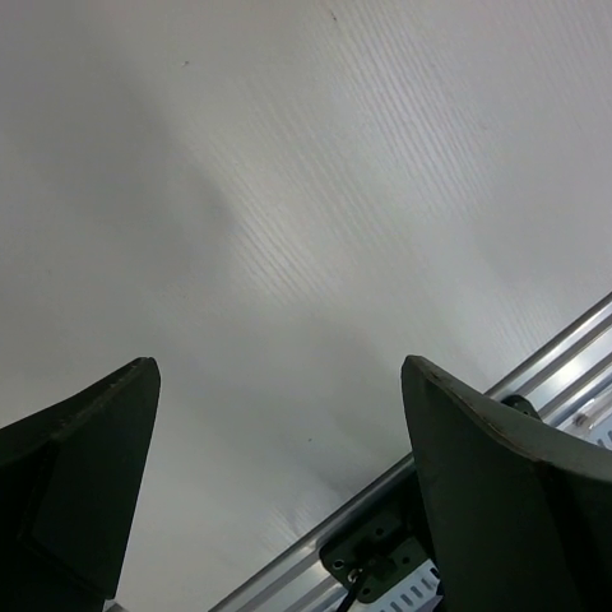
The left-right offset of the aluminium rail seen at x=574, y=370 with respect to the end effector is 22.9 cm to the right.
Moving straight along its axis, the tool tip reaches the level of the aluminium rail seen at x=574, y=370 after 13.0 cm.
